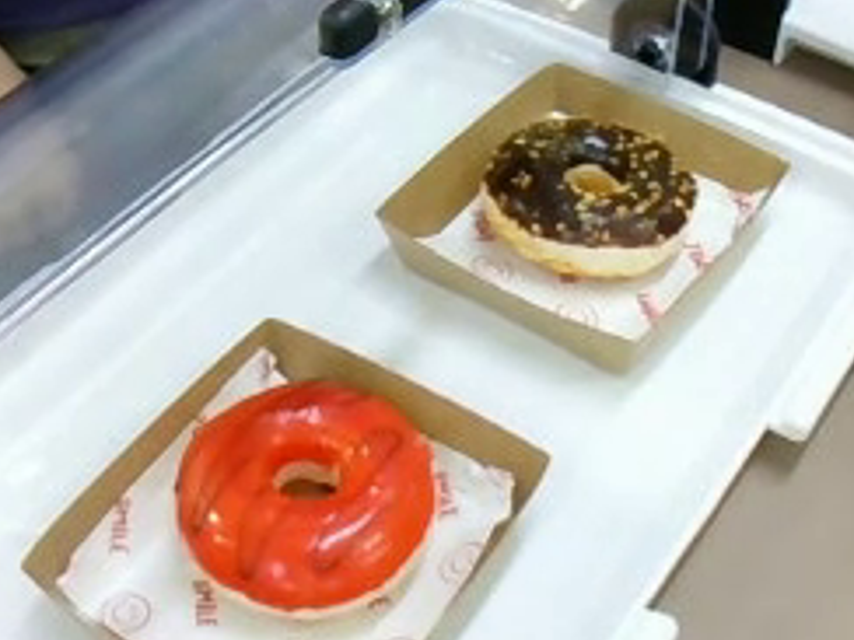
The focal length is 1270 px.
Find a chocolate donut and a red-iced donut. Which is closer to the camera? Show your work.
Chocolate donut: pixel (586, 197), depth ≈ 54.4 cm
Red-iced donut: pixel (306, 487), depth ≈ 44.9 cm
Comparison: 44.9 < 54.4
Closer: red-iced donut
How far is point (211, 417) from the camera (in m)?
0.48
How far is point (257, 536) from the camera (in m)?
0.42
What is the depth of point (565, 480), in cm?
48.1
